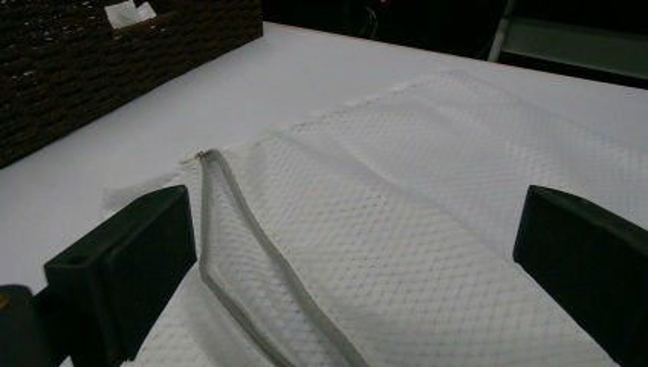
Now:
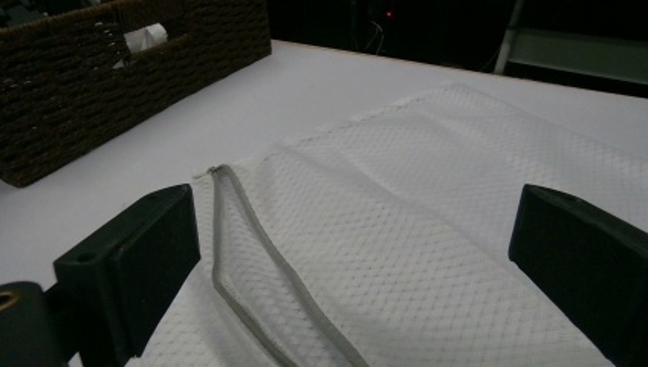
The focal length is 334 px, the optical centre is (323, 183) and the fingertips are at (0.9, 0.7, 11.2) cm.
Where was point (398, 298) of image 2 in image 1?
[394, 290]
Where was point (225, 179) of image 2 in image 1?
[214, 165]
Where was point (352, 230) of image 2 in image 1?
[347, 219]
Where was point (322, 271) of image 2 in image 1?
[316, 262]
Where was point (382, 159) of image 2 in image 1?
[378, 146]
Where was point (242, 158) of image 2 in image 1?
[232, 143]
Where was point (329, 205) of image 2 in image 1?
[323, 193]
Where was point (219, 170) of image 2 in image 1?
[208, 155]
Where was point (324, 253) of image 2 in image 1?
[318, 242]
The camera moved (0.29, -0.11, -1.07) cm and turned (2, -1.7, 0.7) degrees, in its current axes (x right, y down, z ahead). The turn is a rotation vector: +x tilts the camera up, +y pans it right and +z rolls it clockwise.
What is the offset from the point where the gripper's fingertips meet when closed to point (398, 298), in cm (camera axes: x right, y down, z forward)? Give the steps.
Match in image 1: (394, 290)
Lens distortion: small
Corrected for the turn = (394, 290) rotated by (-2, 1.7, -0.7) degrees = (407, 303)
Parallax in x = 407 - 398 = 9 px, too small to triangulate
Depth ≈ 19.1 cm
Right of the camera = (x - centre x) * depth / focal length = (398 - 323) * 19.1 / 334 = 4.3 cm
Down from the camera = (y - centre y) * depth / focal length = (298 - 183) * 19.1 / 334 = 6.6 cm
From the fingertips = (right, down, depth) - fingertips = (4.3, 6.6, 19.1) - (0.9, 0.7, 11.2) = (3.4, 5.9, 7.9) cm
Would the fingertips close on that exact spot? no
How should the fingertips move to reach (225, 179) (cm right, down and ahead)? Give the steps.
Match in image 1: (214, 165)
Lens distortion: small
Corrected for the turn = (214, 165) rotated by (-2, 1.7, -0.7) degrees = (225, 178)
Parallax in y = 178 - 179 = -1 px, too small to triangulate
Depth ≈ 27.8 cm
Right of the camera = (x - centre x) * depth / focal length = (225 - 323) * 27.8 / 334 = -8.2 cm
Down from the camera = (y - centre y) * depth / focal length = (179 - 183) * 27.8 / 334 = -0.3 cm
From the fingertips = (right, down, depth) - fingertips = (-8.2, -0.3, 27.8) - (0.9, 0.7, 11.2) = (-9.1, -1.0, 16.6) cm
Would the fingertips close on that exact spot? no
